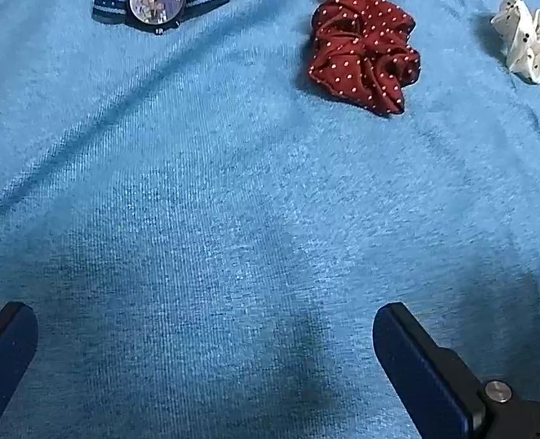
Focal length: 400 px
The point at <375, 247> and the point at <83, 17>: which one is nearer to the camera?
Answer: point at <375, 247>
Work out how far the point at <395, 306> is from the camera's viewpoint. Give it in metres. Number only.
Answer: 0.111
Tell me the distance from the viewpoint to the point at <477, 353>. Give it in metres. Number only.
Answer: 0.164
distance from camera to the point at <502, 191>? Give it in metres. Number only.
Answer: 0.212
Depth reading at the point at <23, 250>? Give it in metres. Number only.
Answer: 0.146
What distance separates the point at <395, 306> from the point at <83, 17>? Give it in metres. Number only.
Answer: 0.254
